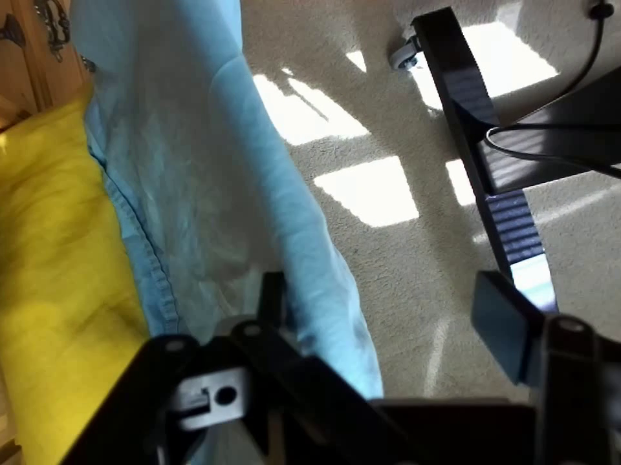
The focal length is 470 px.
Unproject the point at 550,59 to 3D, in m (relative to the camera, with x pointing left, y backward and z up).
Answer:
(-0.493, -0.992, 0.356)

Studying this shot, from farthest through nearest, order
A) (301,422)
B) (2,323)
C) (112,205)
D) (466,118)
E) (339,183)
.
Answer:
1. (339,183)
2. (466,118)
3. (112,205)
4. (2,323)
5. (301,422)

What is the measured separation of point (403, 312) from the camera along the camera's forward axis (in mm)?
956

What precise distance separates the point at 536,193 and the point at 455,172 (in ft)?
0.605

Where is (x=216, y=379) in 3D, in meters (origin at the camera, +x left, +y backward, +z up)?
(0.023, -0.113, -0.035)

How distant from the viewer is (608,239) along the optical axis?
100.2cm

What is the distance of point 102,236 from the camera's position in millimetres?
418

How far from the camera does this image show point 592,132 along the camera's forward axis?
61.6 centimetres

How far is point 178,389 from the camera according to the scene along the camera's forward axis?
99 mm

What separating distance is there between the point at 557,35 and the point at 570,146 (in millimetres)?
469

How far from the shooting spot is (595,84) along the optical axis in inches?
22.55

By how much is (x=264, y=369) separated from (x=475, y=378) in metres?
0.965

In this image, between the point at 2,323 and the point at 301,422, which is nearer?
the point at 301,422

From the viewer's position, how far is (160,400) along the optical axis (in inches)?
3.68

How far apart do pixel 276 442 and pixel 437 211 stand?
35.49 inches

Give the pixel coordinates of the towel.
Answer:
[196, 167]

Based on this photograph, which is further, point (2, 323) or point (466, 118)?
point (466, 118)

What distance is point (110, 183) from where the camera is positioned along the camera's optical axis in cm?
40.6
